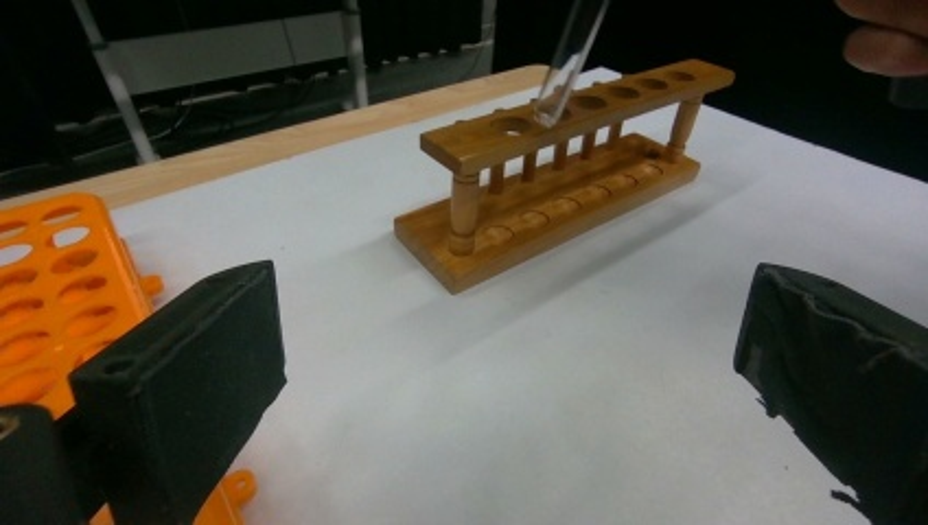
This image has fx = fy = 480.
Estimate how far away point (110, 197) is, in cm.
36.8
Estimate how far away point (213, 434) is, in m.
0.070
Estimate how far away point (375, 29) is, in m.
2.173
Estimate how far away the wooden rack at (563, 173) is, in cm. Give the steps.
Actual span ~ 25.8 cm
Edges: (397, 233), (732, 76)
Apparent span = sqrt((732 - 397)**2 + (233 - 76)**2) = 370 px
Depth = focal length * actual span / apparent span = 480 * 25.8 / 370 = 33.5 cm
